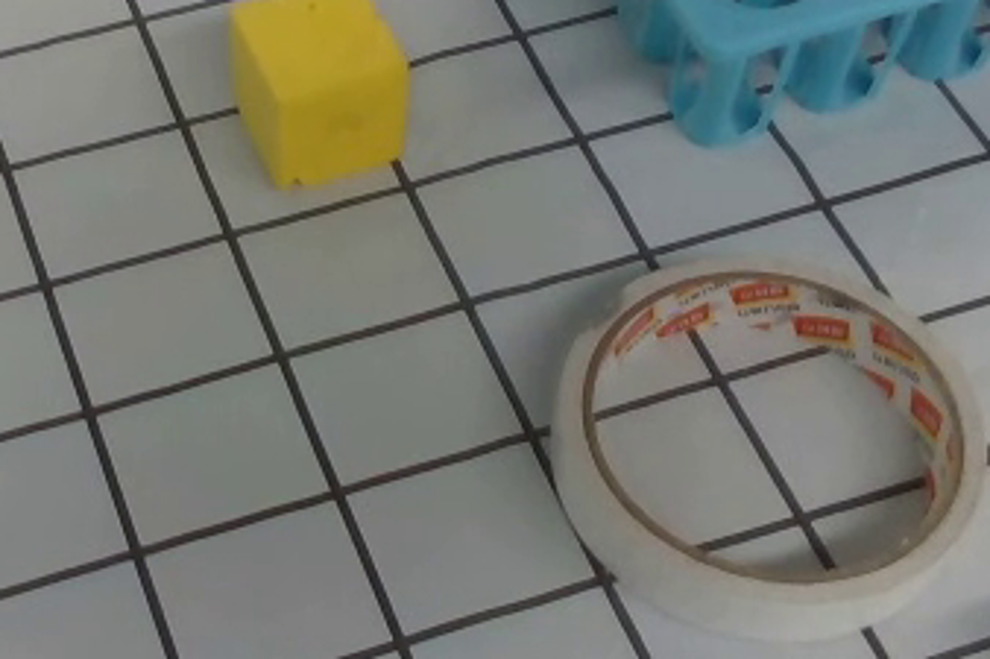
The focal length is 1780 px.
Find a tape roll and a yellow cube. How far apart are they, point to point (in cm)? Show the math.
Tape roll: pixel (692, 584), depth ≈ 38.3 cm
Yellow cube: pixel (320, 65), depth ≈ 44.6 cm
Gap across the image ≈ 14.6 cm
Depth gap = 44.6 - 38.3 = 6.3 cm
Distance = sqrt(gap across the image^2 + depth gap^2) = sqrt(14.6^2 + 6.3^2) = 15.9 cm
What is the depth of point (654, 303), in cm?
42.9
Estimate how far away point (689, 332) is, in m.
0.438
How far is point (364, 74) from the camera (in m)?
0.444
